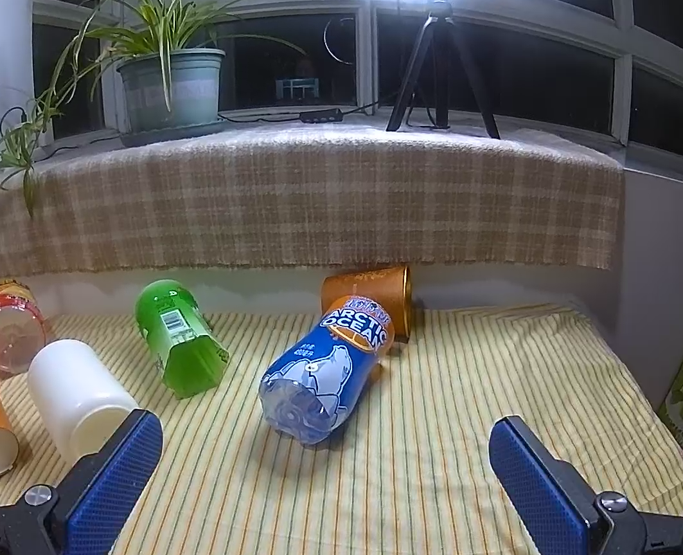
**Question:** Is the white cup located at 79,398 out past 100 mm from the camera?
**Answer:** yes

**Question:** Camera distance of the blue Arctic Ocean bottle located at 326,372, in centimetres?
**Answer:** about 25.1 cm

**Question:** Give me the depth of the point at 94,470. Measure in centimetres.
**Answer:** about 6.9 cm

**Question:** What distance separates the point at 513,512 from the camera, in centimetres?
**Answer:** about 20.3 cm

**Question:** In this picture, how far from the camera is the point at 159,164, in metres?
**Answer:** about 0.347 m

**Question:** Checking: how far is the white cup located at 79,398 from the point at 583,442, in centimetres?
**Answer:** about 35.9 cm

